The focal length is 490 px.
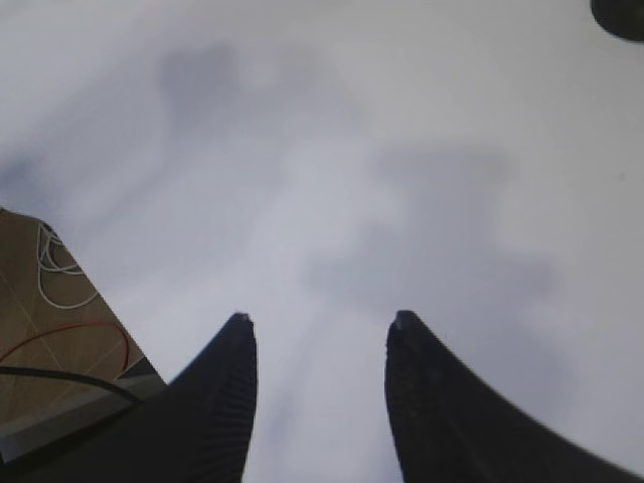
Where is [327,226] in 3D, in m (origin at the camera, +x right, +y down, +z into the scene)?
(0.003, 0.003, 0.380)

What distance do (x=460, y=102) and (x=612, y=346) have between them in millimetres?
210

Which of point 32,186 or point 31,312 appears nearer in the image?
point 32,186

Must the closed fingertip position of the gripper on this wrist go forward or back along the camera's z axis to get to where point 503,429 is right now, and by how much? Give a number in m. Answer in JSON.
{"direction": "back", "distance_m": 0.050}

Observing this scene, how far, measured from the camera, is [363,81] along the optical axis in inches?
16.74

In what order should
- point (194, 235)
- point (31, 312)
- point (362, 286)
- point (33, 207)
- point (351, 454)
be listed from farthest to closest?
point (31, 312), point (33, 207), point (194, 235), point (362, 286), point (351, 454)

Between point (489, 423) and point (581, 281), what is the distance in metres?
0.305

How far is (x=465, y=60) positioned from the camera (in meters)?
0.417

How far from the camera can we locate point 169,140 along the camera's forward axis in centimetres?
43.4

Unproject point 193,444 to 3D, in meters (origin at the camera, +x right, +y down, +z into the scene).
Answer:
(-0.018, 0.030, 0.068)

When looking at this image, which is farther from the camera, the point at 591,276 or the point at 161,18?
the point at 161,18

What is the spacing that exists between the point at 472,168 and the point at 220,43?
261 millimetres

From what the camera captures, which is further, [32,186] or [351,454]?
[32,186]

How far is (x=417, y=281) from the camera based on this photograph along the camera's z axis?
1.161ft

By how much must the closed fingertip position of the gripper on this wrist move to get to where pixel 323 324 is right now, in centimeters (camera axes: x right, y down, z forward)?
(0.1, 4.8, 23.2)

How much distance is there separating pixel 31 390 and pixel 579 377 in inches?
50.41

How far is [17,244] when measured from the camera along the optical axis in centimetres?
136.0

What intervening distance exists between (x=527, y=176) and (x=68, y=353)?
47.24 inches

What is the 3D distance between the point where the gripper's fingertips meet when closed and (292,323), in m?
0.241

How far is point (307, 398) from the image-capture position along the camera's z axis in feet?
1.104

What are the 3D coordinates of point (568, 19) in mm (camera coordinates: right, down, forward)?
(205, -170, 417)

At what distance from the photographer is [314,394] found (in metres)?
0.336

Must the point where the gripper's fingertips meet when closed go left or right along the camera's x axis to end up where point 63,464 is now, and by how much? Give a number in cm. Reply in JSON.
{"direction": "left", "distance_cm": 3.2}

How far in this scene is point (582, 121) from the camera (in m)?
0.380

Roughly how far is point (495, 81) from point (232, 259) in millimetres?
256

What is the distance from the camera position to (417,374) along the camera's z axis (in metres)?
0.091

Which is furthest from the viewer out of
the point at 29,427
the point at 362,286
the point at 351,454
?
the point at 29,427
